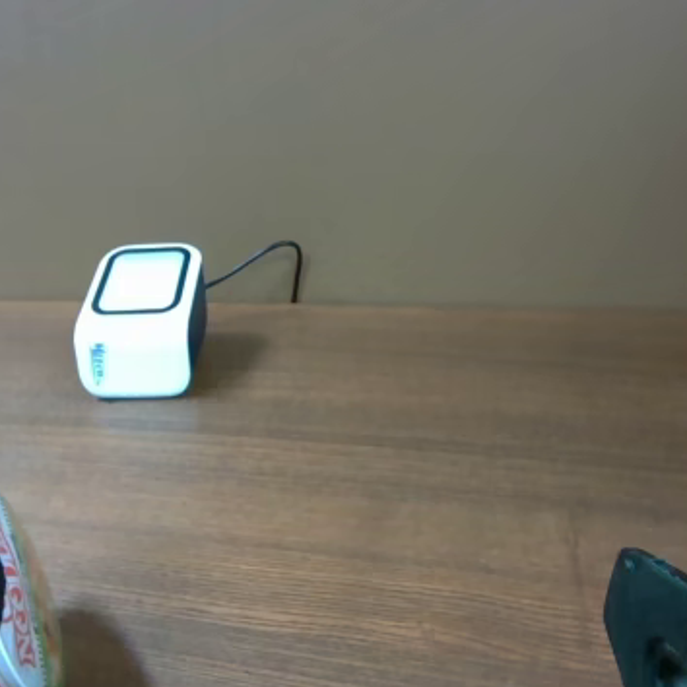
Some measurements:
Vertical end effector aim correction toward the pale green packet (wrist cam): down
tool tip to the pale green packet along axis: 0.086 m
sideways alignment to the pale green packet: left: 0.103 m
